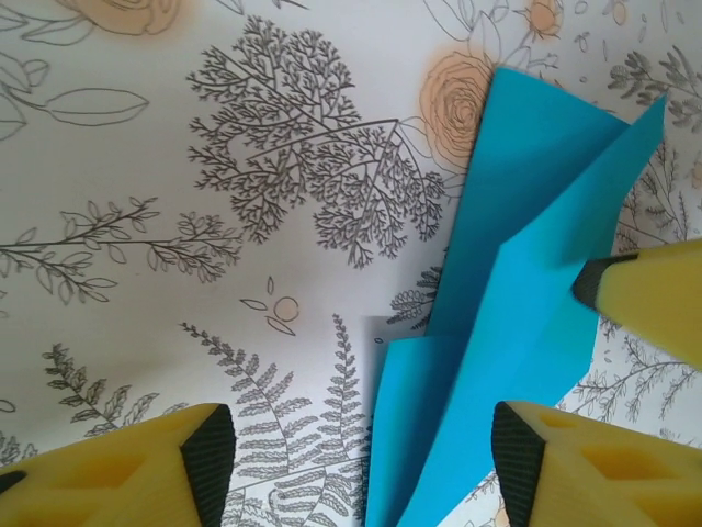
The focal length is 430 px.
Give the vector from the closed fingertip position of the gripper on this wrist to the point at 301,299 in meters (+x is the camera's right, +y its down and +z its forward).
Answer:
(-0.018, -0.024, 0.032)

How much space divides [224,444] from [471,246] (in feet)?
0.332

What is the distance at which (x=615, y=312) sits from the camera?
0.123 meters

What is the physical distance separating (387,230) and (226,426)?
0.075 m

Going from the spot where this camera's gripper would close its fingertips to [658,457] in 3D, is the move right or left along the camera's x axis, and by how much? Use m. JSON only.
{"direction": "right", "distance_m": 0.045}

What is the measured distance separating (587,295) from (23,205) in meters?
0.175

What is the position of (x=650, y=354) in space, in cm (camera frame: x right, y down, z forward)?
(15.3, 4.6, 21.8)

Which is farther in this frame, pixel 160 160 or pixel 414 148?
pixel 414 148

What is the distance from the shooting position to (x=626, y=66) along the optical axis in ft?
0.614

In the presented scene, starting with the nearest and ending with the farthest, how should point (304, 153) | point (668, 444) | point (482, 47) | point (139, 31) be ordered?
point (668, 444)
point (139, 31)
point (304, 153)
point (482, 47)

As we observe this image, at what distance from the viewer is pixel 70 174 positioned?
0.316 feet

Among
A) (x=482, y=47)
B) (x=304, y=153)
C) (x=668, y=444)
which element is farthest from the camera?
(x=482, y=47)

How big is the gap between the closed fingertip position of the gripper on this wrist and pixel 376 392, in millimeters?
48

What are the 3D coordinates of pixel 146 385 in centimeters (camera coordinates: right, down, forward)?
(-5.3, 3.1, 10.8)

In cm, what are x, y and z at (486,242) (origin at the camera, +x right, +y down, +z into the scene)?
(4.6, -0.8, 15.1)

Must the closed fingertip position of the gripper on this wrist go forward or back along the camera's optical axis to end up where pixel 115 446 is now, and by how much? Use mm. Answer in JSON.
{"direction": "back", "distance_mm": 22}

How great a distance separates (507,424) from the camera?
85 millimetres

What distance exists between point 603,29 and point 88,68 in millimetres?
192

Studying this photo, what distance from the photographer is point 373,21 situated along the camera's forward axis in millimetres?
128

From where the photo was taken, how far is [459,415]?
0.454 ft

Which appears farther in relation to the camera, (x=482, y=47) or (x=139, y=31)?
(x=482, y=47)

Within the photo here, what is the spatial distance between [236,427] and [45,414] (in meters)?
0.046

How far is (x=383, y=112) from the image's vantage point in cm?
13.2

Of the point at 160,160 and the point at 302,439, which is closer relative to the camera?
the point at 160,160

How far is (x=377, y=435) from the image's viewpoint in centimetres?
13.9

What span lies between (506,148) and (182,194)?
0.361 ft

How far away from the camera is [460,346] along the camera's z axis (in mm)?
147
